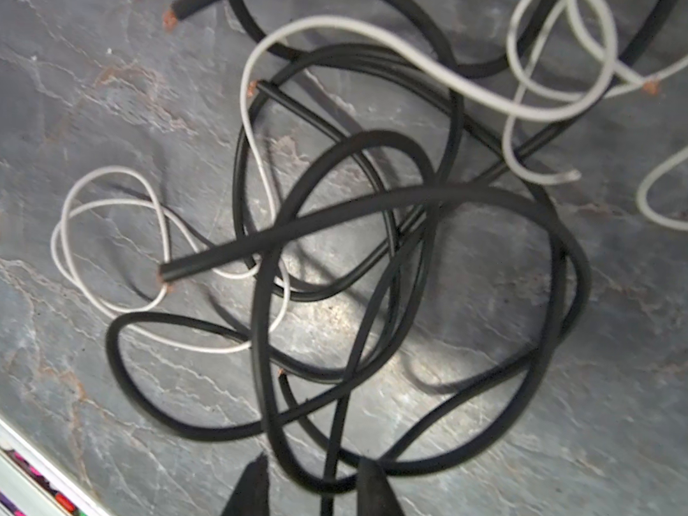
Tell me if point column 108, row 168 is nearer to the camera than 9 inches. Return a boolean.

True

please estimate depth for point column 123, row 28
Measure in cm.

Depth: 13.5 centimeters.

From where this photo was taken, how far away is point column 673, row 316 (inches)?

Estimated at 4.7 inches.

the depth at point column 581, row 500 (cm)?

It's about 13.7 centimeters away.

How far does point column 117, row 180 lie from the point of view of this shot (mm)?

About 149 millimeters from the camera.

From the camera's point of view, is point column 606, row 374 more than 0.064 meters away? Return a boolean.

True

